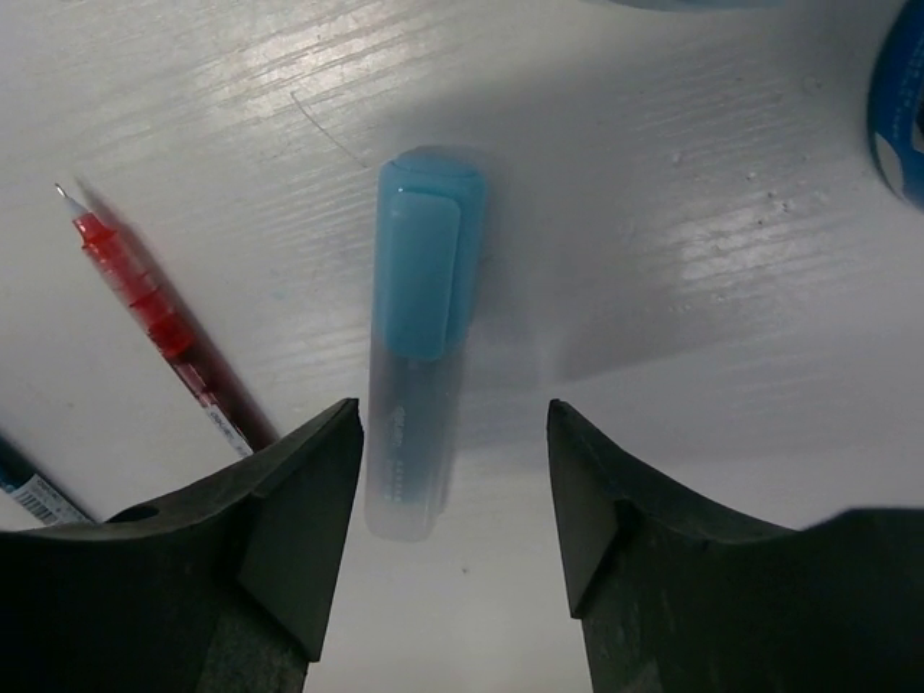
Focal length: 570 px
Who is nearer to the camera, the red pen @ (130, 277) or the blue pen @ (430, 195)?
the blue pen
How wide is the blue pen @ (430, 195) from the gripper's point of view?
2.4 cm
